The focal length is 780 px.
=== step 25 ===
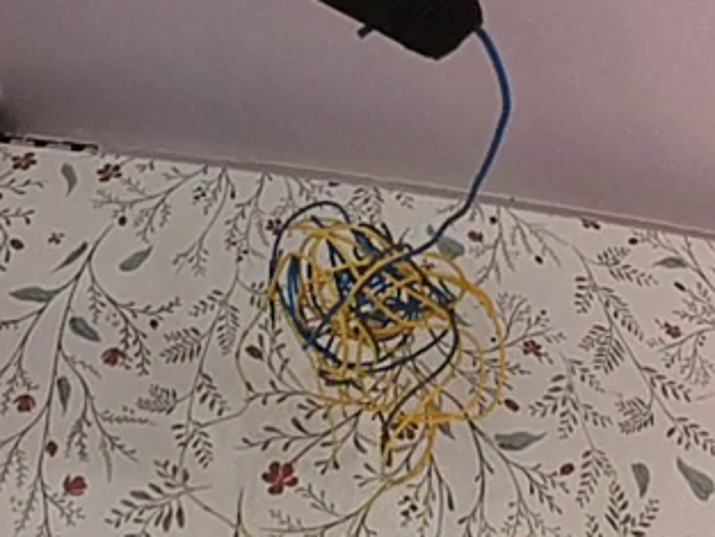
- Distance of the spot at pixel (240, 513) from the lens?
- The spot at pixel (240, 513) sits about 37.0 cm away.
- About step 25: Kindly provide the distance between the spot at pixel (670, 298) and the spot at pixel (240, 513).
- About 34.0 cm.
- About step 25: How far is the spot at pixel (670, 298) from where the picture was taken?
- It's about 53.0 cm away.
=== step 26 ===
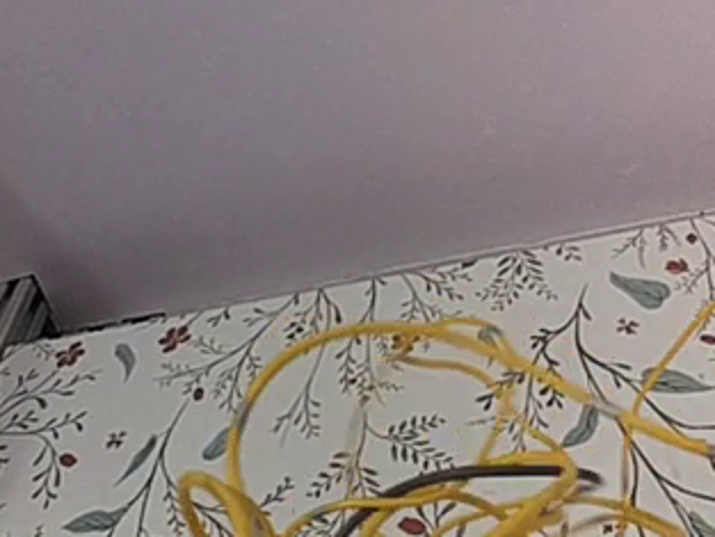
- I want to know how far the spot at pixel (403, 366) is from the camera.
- I'd say 34.7 cm.
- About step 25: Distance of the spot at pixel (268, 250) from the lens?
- That's 49.3 cm.
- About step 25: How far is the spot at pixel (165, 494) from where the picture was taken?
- It's about 36.9 cm away.
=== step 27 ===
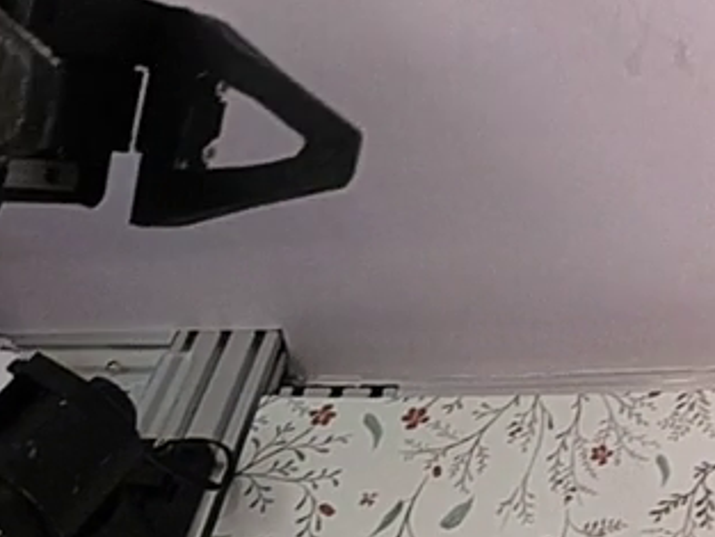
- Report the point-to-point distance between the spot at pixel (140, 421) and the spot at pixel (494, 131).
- The distance is about 31.9 cm.
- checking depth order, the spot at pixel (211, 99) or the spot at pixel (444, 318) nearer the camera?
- Should be the spot at pixel (211, 99).
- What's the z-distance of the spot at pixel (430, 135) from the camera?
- 47.9 cm.
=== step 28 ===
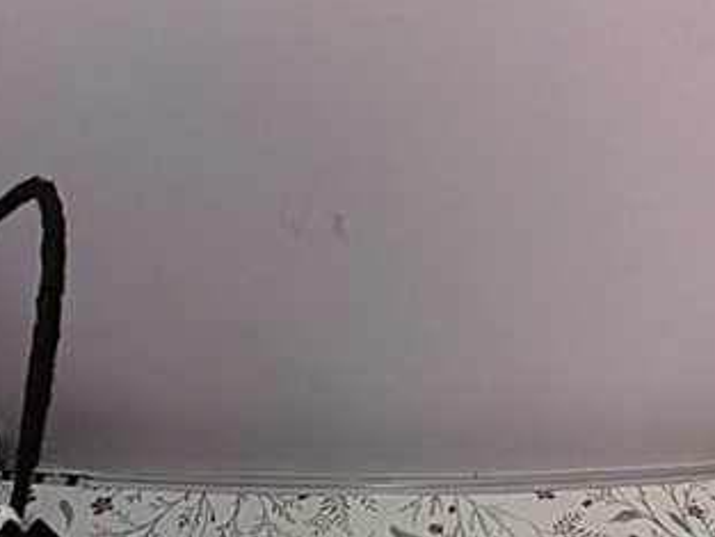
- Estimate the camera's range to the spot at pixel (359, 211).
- 54.5 cm or so.
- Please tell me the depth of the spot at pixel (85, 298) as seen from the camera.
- Approximately 57.2 cm.
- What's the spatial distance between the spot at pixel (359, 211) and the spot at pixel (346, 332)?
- Roughly 10.3 cm in a straight line.
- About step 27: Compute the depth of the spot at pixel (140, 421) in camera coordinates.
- Its depth is about 54.3 cm.
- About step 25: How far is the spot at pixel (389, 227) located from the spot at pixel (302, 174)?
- It comes to 10.6 cm.
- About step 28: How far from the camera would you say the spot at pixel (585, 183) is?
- The depth is 54.2 cm.
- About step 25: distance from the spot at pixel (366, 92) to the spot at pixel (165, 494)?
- I'd say 33.3 cm.
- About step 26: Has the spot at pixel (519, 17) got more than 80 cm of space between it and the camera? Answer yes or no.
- no
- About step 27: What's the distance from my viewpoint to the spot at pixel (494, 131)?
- I'd say 46.7 cm.
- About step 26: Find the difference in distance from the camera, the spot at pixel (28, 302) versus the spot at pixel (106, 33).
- Looks like 8.0 cm.
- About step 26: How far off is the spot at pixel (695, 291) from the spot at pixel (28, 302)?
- Roughly 39.2 cm.
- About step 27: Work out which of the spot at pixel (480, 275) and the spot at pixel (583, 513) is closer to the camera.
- Should be the spot at pixel (583, 513).
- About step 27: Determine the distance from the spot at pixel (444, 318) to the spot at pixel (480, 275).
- Estimated: 4.8 cm.
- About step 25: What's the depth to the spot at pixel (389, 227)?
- Somewhere near 52.7 cm.
